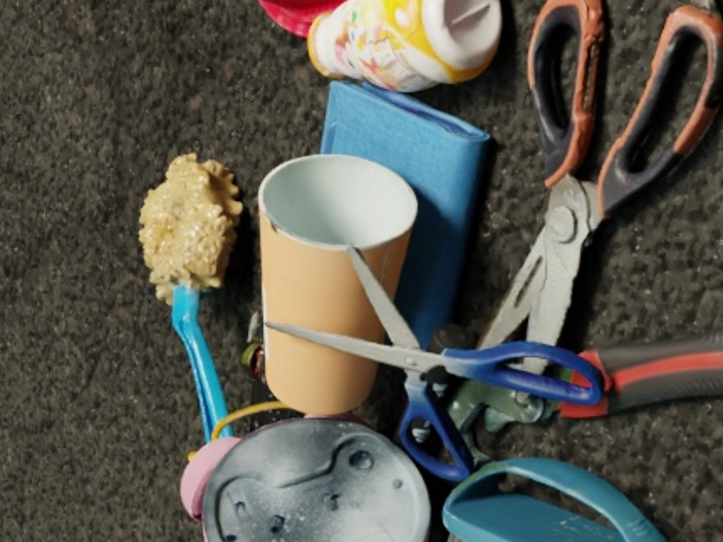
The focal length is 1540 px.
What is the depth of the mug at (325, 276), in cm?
79.1
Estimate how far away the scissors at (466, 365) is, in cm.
74.5
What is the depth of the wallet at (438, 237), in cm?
82.5
